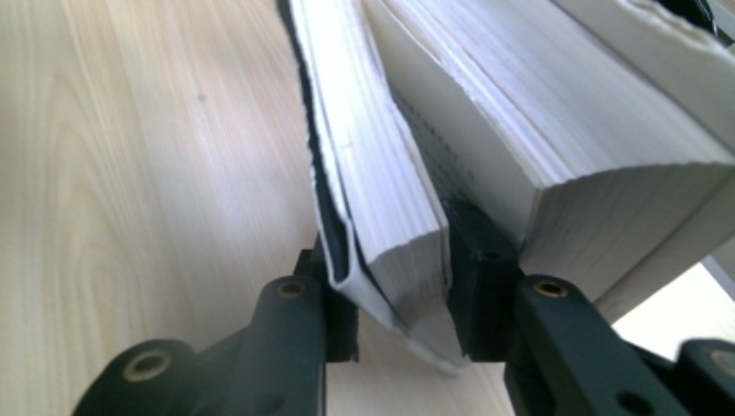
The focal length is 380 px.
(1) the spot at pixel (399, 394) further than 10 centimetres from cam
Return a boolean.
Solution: true
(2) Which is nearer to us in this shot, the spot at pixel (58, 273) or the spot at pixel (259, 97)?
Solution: the spot at pixel (58, 273)
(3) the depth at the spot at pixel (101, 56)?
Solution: about 25.6 centimetres
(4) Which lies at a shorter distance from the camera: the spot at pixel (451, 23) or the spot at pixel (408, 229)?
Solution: the spot at pixel (408, 229)
